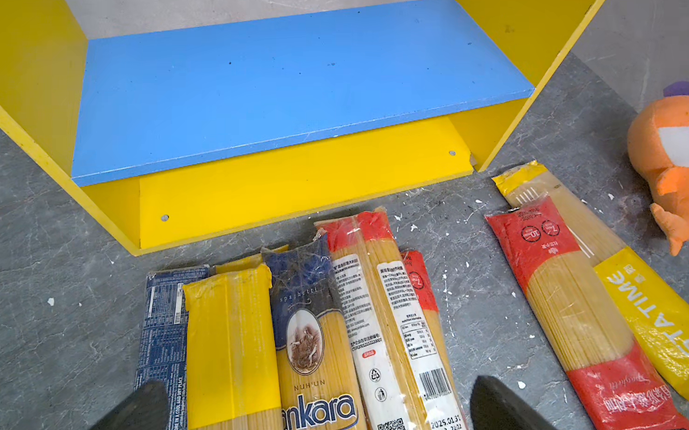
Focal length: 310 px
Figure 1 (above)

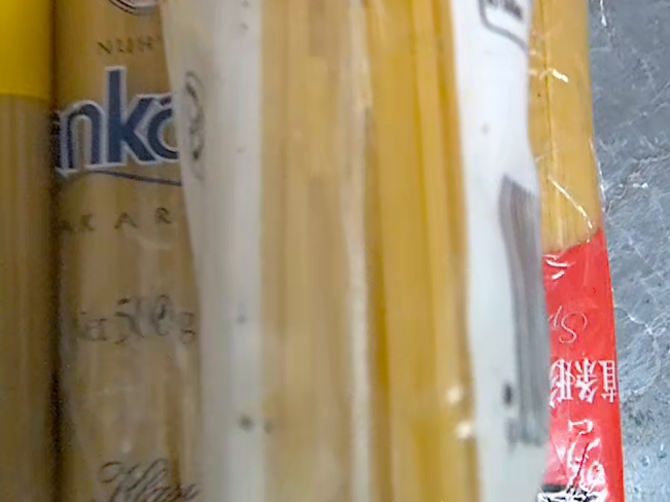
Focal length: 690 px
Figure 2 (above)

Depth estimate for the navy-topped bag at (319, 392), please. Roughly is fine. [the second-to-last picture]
0.27 m
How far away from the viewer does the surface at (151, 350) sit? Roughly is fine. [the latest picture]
0.18 m
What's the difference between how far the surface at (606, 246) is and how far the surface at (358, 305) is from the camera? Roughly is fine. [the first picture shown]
0.10 m
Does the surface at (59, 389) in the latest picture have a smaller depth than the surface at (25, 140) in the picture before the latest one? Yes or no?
Yes
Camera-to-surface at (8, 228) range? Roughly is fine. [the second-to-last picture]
0.37 m
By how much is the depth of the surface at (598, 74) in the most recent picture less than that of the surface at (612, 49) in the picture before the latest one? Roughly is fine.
0.42 m
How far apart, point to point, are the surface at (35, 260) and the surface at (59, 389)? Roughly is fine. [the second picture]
0.03 m
